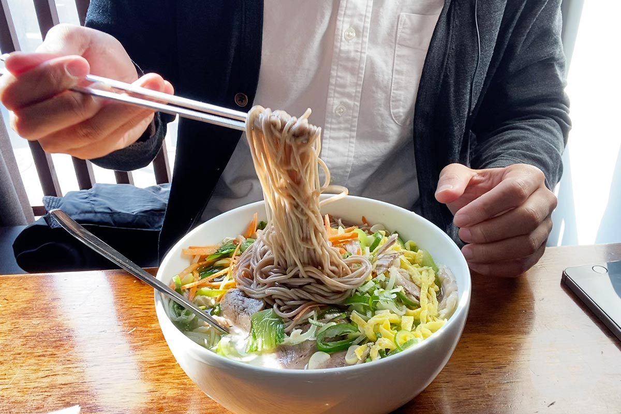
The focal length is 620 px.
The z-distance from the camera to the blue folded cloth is 30.1 in.
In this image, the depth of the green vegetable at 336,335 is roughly 15.5 in.
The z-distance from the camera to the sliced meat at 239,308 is 16.5 in.
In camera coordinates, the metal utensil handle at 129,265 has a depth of 16.0 in.
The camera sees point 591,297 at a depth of 18.6 in.
